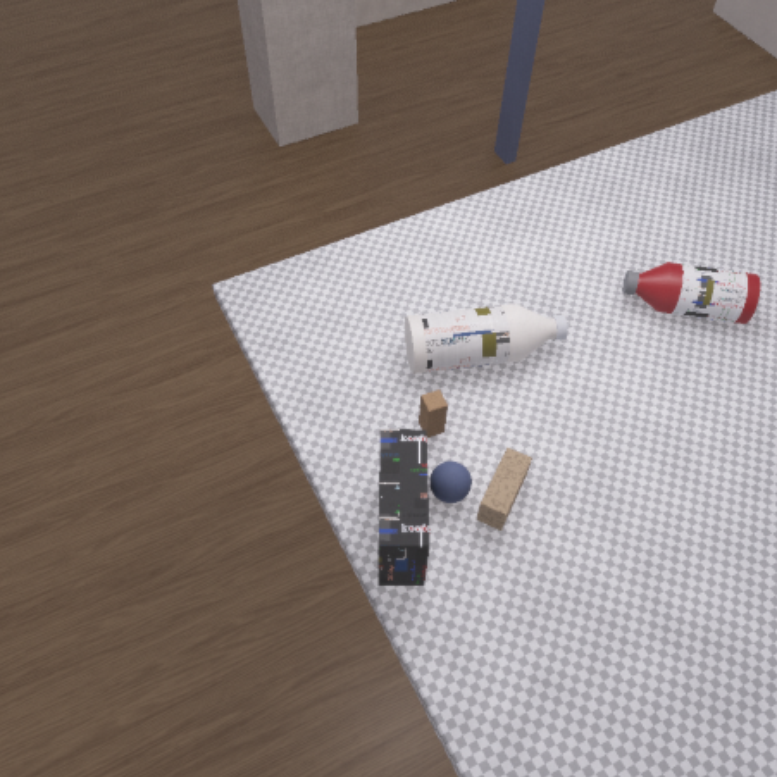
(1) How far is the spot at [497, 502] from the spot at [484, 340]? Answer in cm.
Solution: 20
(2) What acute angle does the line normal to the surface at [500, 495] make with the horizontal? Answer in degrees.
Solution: 90
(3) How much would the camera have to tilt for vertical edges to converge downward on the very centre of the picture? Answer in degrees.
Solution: 36
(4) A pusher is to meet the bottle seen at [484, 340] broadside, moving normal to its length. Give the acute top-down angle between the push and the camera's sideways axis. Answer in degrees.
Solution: 80
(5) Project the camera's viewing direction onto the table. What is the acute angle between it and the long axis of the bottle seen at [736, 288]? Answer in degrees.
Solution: 81
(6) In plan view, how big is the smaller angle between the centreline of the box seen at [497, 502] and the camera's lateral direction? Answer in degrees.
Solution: 63
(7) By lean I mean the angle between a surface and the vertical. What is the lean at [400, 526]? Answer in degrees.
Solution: 90
